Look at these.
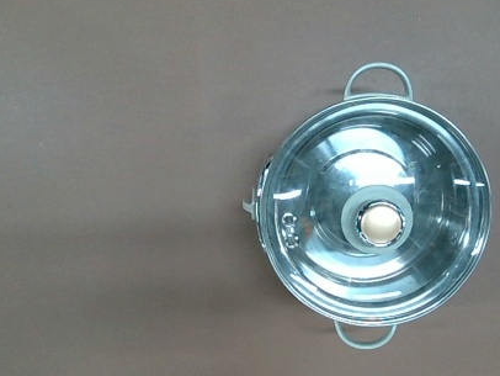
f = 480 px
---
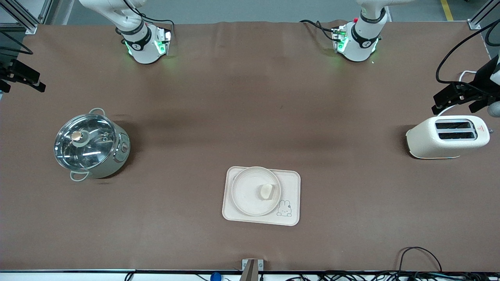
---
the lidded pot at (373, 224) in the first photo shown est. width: 24.5 centimeters.
